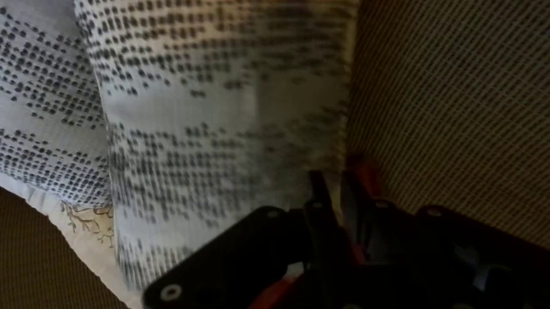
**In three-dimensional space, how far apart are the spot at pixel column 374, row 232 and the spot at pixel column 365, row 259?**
1.8cm

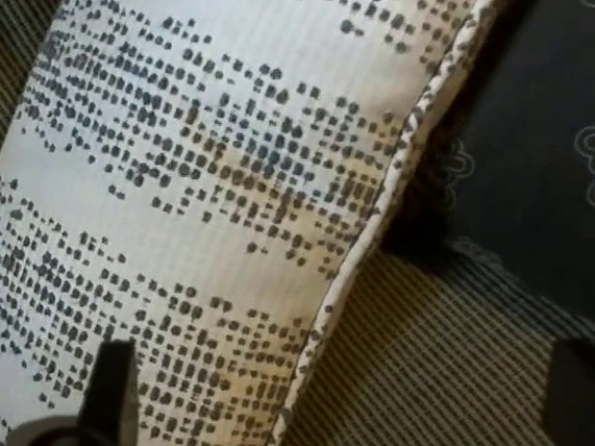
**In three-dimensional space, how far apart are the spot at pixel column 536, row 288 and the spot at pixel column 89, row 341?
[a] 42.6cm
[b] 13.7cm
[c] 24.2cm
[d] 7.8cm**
[c] 24.2cm

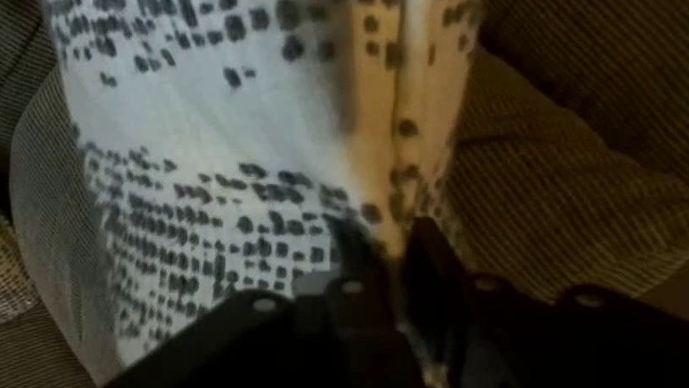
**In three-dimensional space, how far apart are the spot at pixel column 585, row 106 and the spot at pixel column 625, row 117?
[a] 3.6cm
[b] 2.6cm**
[b] 2.6cm

